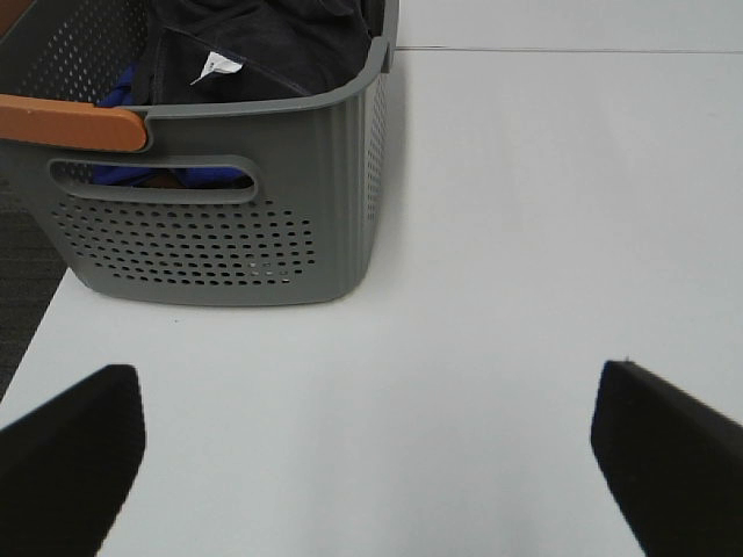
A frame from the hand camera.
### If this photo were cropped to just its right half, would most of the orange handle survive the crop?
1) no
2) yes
1

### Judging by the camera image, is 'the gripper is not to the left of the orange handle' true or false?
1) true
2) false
1

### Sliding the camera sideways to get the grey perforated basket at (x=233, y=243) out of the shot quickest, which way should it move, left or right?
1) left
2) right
2

